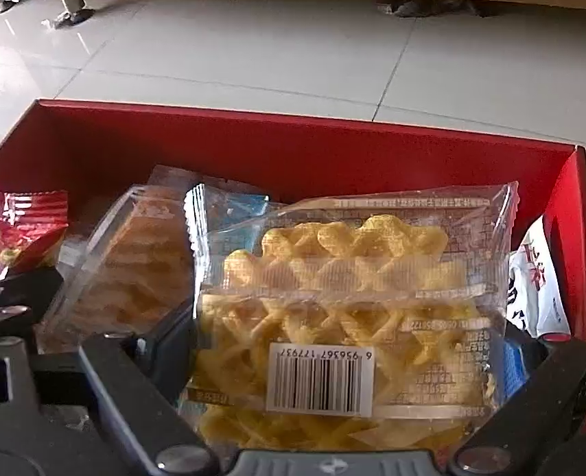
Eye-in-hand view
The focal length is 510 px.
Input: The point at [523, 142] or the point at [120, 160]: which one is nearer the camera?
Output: It looks like the point at [523, 142] is nearer.
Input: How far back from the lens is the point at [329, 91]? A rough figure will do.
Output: Around 29 in.
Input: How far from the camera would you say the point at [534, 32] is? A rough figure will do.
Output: 29 in from the camera.
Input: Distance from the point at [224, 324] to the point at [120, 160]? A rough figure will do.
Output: Somewhere around 7 in.
